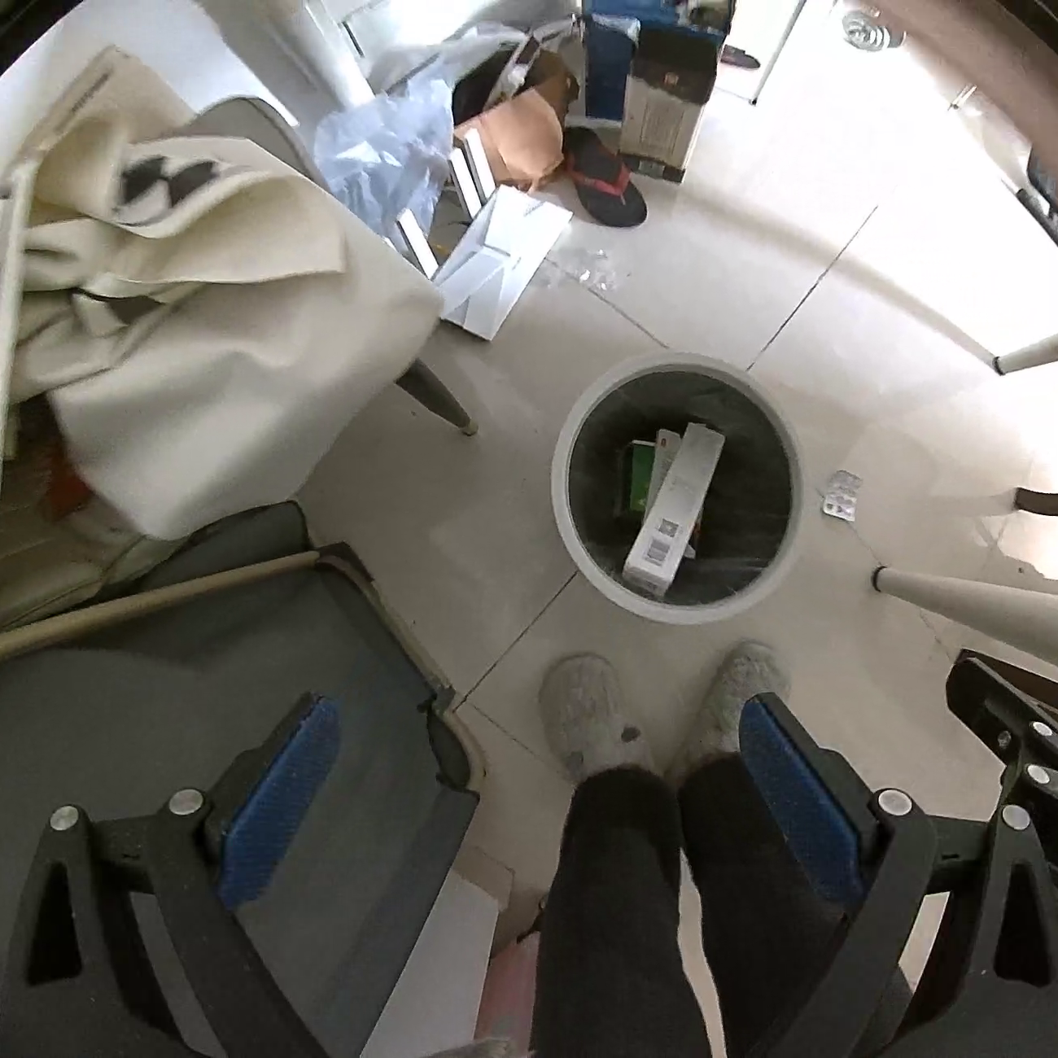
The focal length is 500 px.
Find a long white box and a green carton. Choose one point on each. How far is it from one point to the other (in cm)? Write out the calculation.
Long white box: at (675, 509), depth ≈ 47.7 cm
Green carton: at (636, 481), depth ≈ 56.9 cm
Offset in the image plane ≈ 4.6 cm
Depth offset = 56.9 - 47.7 = 9.2 cm
Distance = √(offset in the image plane² + depth offset²) = √(4.6² + 9.2²) = 10.3 cm
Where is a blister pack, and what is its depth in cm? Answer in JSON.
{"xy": [842, 495], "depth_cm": 66.7}
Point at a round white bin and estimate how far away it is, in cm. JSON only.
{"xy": [570, 530], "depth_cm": 43.1}
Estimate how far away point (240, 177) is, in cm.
19.8
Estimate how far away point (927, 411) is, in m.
0.646
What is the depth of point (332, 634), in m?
0.583
